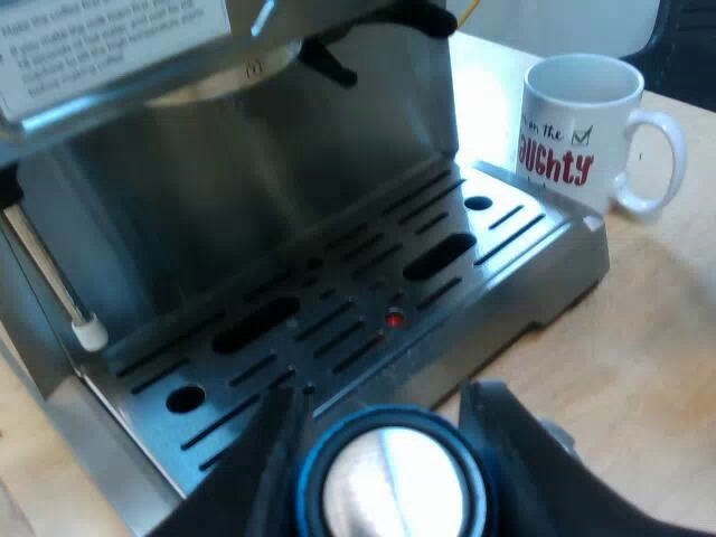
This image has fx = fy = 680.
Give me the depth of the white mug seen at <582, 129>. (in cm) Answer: approximately 45.9 cm
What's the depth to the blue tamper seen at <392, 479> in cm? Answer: approximately 8.5 cm
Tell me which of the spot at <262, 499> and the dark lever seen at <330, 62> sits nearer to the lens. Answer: the spot at <262, 499>
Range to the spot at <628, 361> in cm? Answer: approximately 40.6 cm
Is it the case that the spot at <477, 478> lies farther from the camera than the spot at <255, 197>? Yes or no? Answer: no
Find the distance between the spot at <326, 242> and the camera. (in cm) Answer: approximately 42.0 cm
